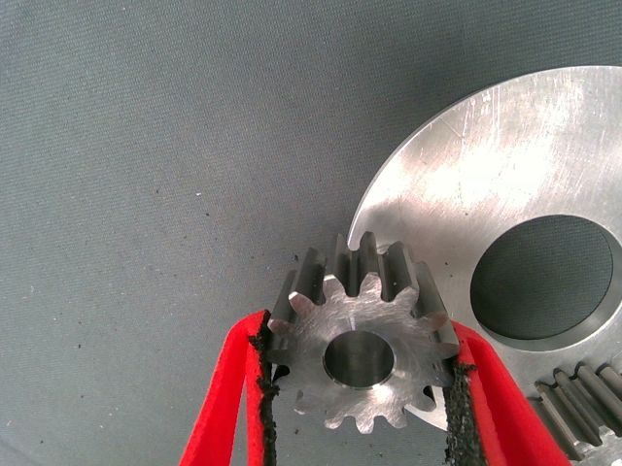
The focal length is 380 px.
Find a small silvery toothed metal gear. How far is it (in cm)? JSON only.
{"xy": [363, 339], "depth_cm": 8.4}
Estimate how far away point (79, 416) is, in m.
0.166
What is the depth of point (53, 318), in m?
0.150
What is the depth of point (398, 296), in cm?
7.5
